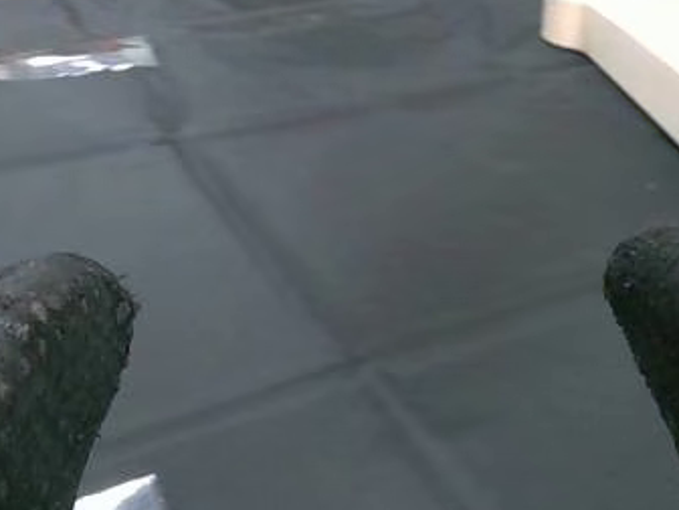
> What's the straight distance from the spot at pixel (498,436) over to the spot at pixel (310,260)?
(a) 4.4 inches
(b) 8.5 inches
a
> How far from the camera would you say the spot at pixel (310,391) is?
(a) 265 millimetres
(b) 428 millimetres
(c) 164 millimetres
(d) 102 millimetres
a
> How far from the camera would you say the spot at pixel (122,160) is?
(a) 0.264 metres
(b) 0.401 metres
b
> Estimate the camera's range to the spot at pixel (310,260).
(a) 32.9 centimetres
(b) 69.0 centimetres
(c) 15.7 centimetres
a
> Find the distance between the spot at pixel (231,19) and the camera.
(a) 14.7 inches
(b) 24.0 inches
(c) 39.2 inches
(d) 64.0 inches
b
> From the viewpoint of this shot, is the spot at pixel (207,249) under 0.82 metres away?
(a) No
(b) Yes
b
